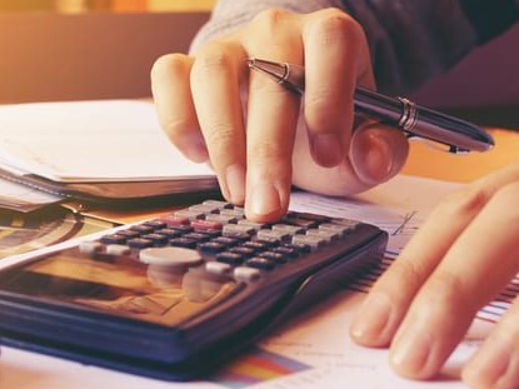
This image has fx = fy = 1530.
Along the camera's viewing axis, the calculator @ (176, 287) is 55 centimetres out.
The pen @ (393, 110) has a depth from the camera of 72 centimetres.
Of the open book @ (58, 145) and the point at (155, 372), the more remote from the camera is the open book @ (58, 145).
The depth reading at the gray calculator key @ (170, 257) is 58 centimetres.
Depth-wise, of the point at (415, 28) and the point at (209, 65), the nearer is the point at (209, 65).
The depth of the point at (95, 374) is 51 centimetres.
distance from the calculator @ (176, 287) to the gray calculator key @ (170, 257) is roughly 3 centimetres
